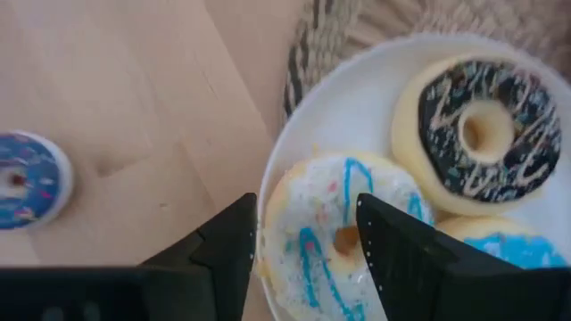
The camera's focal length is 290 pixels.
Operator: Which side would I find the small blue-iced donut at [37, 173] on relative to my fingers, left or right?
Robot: left
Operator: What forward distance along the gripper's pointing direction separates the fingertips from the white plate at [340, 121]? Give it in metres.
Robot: 0.050 m
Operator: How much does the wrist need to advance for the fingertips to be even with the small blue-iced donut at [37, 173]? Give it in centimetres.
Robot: 3.2 cm
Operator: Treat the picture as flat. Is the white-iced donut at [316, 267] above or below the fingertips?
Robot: below
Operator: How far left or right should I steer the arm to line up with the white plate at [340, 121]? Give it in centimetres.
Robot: right by 1.7 cm
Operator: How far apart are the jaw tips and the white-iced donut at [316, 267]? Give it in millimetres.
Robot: 26 mm
